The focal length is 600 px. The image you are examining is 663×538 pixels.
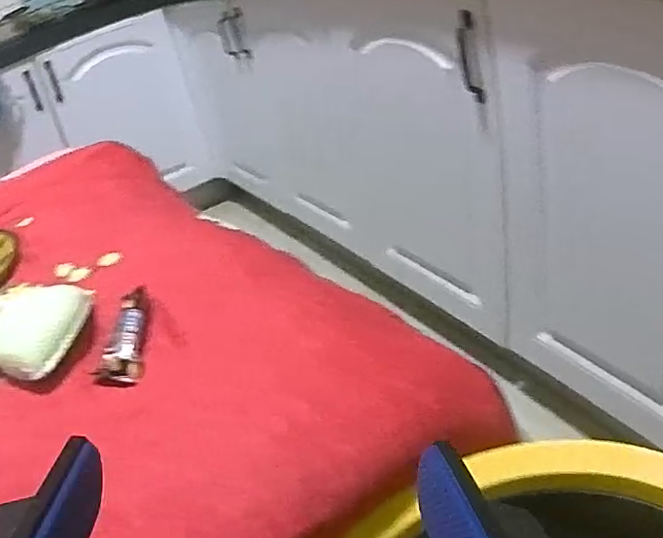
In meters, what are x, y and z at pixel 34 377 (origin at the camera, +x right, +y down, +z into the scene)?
(-0.181, 0.066, 0.329)

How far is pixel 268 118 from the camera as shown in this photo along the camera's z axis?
4.574ft

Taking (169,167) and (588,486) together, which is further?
(169,167)

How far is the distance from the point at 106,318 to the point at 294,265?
137mm

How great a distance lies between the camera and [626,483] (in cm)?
27.7

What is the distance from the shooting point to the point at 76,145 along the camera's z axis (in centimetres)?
161.3

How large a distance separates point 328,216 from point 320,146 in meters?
0.190

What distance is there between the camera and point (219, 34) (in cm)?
139.4

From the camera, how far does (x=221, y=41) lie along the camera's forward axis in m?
1.405

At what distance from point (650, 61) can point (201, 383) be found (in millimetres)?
535

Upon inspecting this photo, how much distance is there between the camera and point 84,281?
0.438 meters

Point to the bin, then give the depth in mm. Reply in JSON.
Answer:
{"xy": [557, 456], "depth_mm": 298}

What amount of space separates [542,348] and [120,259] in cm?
68.3

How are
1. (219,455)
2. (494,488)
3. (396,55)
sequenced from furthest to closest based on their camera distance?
(396,55), (494,488), (219,455)

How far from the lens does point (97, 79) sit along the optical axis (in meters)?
1.575

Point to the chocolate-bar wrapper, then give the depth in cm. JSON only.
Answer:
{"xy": [124, 340], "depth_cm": 35.3}

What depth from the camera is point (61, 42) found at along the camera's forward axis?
58.61 inches

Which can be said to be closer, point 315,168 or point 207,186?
point 315,168

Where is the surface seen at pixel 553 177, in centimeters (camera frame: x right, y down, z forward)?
(29.0, -12.0, 73.3)
